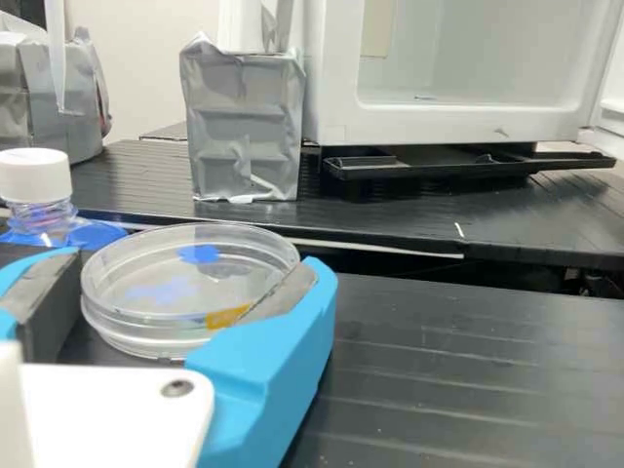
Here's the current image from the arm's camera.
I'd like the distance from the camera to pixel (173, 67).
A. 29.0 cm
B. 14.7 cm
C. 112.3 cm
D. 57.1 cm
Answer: C
